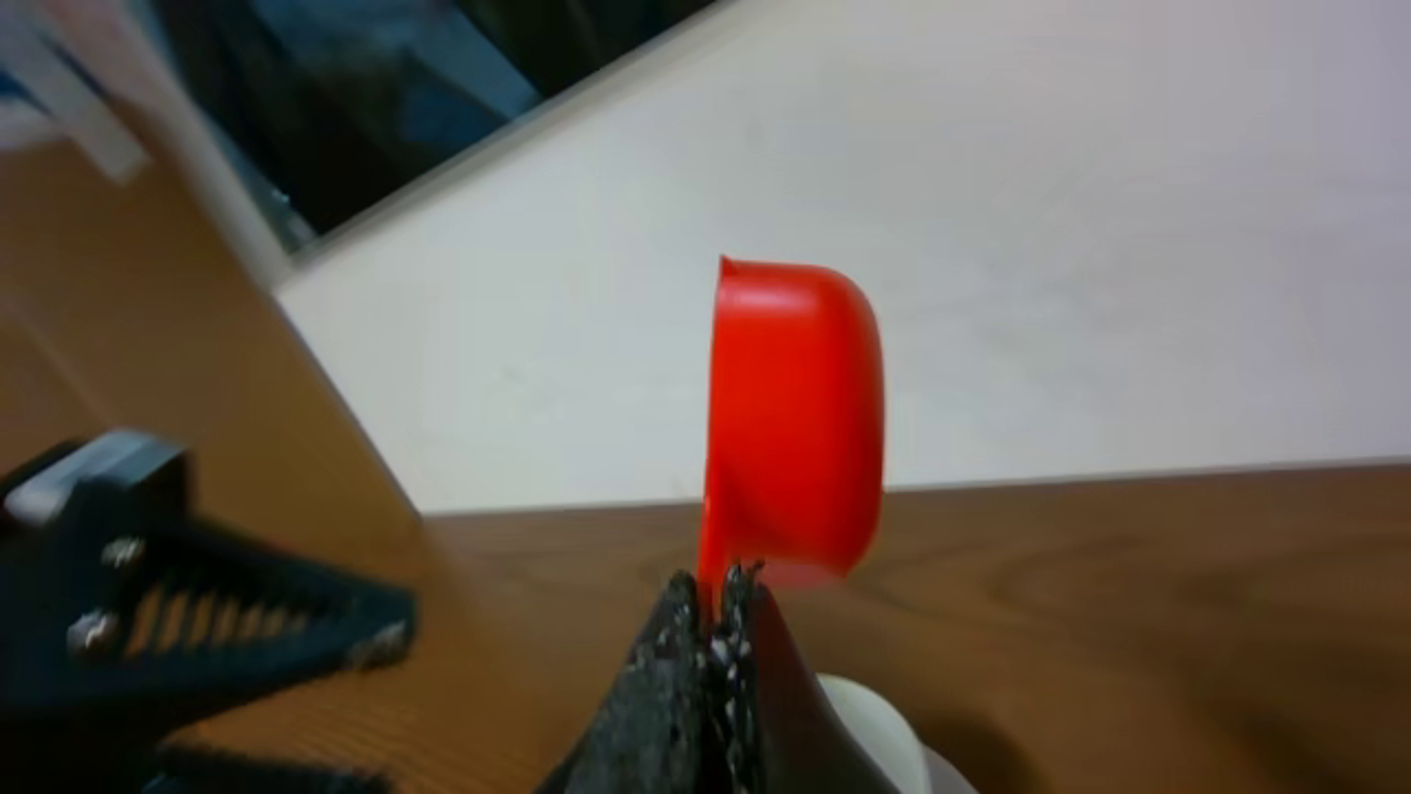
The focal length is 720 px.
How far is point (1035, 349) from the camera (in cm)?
46.9
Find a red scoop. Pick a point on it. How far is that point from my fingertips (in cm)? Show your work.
Where the fingertips would meet: at (697, 655), depth ≈ 9.5 cm
Red scoop: at (796, 353), depth ≈ 10.2 cm
Forward = object depth - fingertip depth = 10.2 - 9.5 = 0.7 cm
Right of the fingertips ≈ 1.4 cm
Down from the fingertips ≈ -4.0 cm
Total distance = √(forward² + right² + down²) = √(0.7² + 1.4² + (-4.0)²) = 4.3 cm
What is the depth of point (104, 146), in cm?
75.1
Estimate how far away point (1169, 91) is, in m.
0.369
